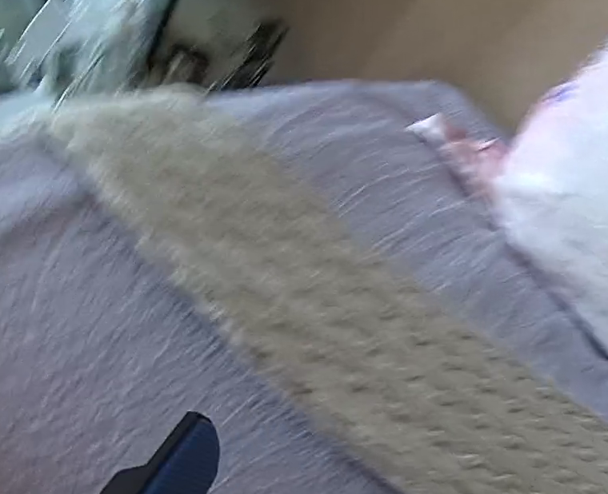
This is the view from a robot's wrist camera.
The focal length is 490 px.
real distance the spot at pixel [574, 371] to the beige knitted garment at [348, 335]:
15.6 cm.
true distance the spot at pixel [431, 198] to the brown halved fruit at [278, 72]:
Not in the image.
